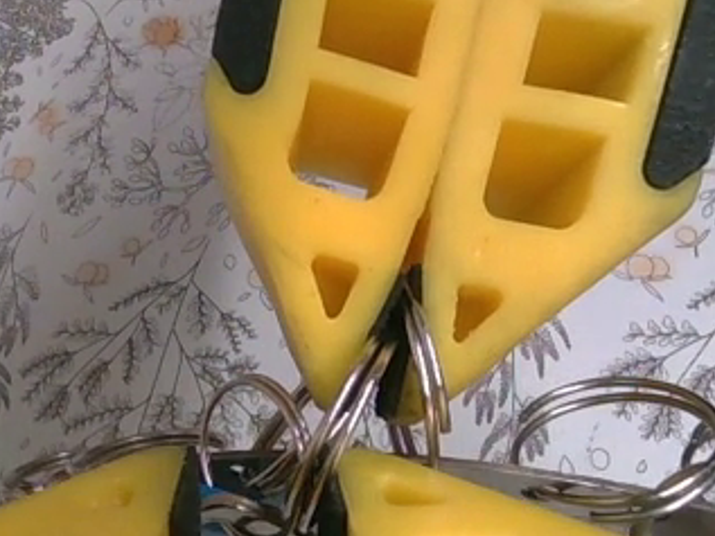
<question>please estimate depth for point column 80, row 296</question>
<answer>333 millimeters</answer>
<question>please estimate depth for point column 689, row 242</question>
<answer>318 millimeters</answer>
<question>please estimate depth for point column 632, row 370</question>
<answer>299 millimeters</answer>
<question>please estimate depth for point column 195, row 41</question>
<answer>392 millimeters</answer>
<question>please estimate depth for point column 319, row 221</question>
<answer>90 millimeters</answer>
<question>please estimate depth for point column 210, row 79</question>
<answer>91 millimeters</answer>
